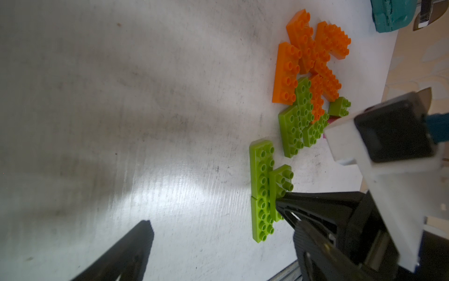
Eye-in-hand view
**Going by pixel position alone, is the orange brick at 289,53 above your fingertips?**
Yes.

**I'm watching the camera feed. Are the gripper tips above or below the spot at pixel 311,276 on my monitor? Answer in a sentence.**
In the shot, the gripper tips are above the spot at pixel 311,276.

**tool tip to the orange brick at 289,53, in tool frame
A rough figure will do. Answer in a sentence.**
My fingers reach the orange brick at 289,53 once I move 3 inches to the right, 4 inches up and 5 inches forward.

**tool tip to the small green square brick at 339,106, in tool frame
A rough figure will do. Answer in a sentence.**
My fingers reach the small green square brick at 339,106 once I move 8 inches to the right, 0 inches up and 8 inches forward.

